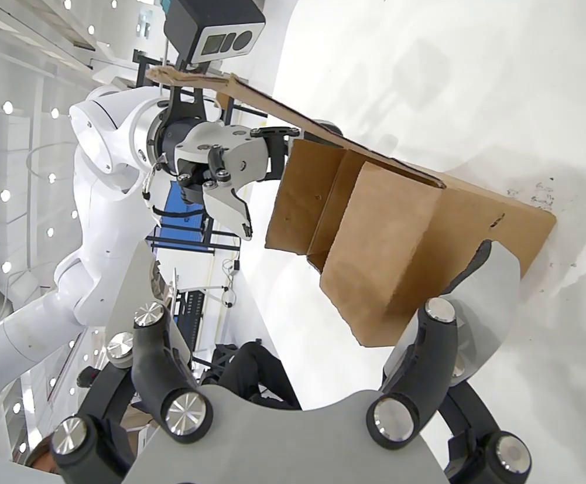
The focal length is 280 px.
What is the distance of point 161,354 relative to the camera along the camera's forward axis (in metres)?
0.08

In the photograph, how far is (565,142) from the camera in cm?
12.4

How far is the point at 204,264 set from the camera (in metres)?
3.73

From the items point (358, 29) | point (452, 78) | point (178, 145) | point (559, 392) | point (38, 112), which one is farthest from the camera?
point (38, 112)

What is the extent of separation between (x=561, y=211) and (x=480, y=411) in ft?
0.35

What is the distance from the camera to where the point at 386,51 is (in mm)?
261

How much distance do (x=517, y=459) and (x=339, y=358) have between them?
0.787 ft

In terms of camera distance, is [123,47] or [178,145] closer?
[178,145]

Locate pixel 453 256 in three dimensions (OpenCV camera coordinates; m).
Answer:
(0.063, 0.006, 0.112)

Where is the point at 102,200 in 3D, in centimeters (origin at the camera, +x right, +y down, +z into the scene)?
(-21.6, -4.6, 30.8)

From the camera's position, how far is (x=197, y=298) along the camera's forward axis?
2.91 meters

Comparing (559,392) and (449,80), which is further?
(449,80)

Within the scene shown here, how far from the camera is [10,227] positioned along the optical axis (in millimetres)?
3995

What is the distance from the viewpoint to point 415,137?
0.22m

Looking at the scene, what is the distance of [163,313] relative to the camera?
0.09 metres

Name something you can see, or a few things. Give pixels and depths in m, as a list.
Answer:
- carton (385, 240): 0.122 m

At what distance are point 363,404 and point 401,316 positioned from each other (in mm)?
67

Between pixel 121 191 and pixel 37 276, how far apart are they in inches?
236.59
